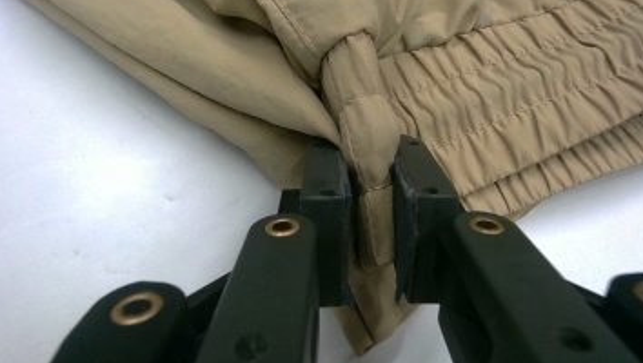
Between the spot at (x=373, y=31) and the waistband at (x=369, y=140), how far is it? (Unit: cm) 3.0 cm
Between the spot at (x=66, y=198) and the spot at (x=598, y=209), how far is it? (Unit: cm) 16.0 cm
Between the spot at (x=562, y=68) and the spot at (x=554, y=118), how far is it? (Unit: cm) 1.8 cm
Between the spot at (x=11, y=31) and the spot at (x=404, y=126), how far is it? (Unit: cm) 14.1 cm
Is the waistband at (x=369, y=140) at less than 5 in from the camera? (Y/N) Y
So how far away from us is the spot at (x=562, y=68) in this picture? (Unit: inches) 4.5 in
